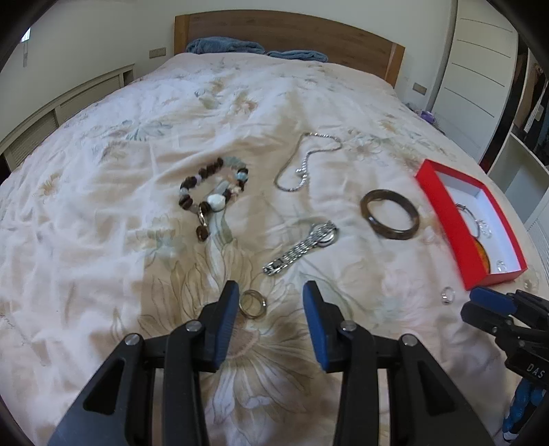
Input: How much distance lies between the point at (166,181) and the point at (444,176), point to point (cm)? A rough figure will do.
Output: I'd say 41 cm.
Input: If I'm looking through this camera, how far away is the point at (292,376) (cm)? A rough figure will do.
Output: Looks like 10 cm.
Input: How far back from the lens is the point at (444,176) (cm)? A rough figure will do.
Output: 27 cm, roughly.
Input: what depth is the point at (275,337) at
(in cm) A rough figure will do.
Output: About 12 cm from the camera.
